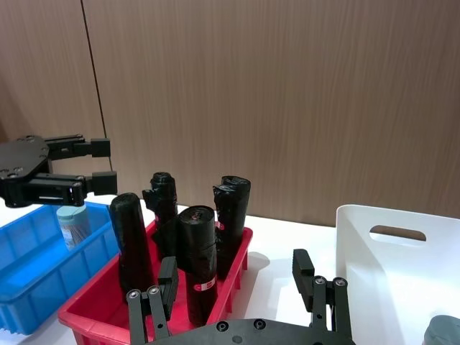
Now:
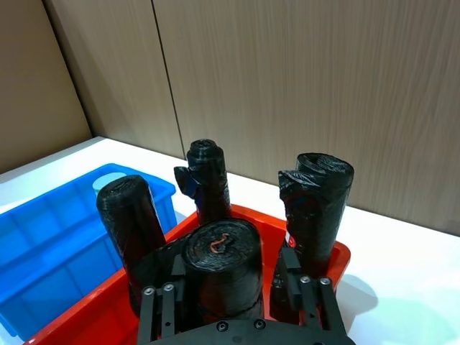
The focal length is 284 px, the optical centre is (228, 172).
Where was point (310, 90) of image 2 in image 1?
[218, 139]
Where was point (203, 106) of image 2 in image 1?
[136, 149]
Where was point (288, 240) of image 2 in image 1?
[219, 226]
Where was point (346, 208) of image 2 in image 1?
[246, 216]
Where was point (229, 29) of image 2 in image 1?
[160, 97]
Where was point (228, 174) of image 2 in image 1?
hidden
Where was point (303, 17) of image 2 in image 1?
[212, 96]
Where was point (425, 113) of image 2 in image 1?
[283, 153]
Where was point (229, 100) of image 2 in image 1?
[159, 146]
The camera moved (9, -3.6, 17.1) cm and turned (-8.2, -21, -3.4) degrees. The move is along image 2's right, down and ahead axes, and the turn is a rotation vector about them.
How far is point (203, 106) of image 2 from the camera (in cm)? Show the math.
Match in image 1: (136, 149)
Lens distortion: small
Without the rotation = (136, 149) rotated by (8.2, 21, 3.4) degrees = (245, 107)
Shift in x = 245 - 203 = 42 px
Pixels from centre = 245 - 228 = 17 px
Depth = (focal length * move right - pixels from centre * move ahead) / shift = (284 * 9 - 17 * 17.1) / 42 = (2556 - 290.7) / 42 = 2265.3 / 42 = 53.9 cm
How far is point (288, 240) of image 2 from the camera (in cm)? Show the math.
Match in image 1: (219, 226)
Lens distortion: small
Without the rotation = (219, 226) rotated by (8.2, 21, 3.4) degrees = (324, 189)
Shift in y = 189 - 240 = -51 px
Pixels from centre = 189 - 172 = 17 px
Depth = (focal length * move down - pixels from centre * move ahead) / shift = (284 * (-3.6) - 17 * 17.1) / (-51) = (-1022.4 - 290.7) / (-51) = -1313.1 / (-51) = 25.7 cm
